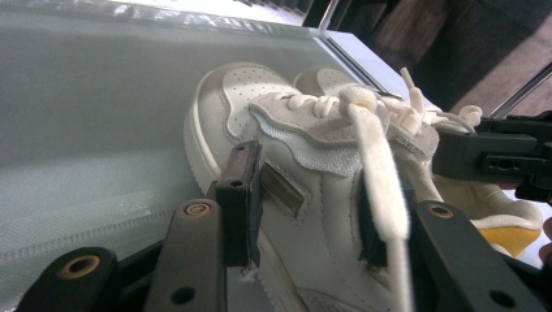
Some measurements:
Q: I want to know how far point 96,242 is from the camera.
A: It's about 13.3 cm away.
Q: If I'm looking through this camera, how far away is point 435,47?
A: Looks like 116.7 cm.
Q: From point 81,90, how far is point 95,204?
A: It's about 9.4 cm.
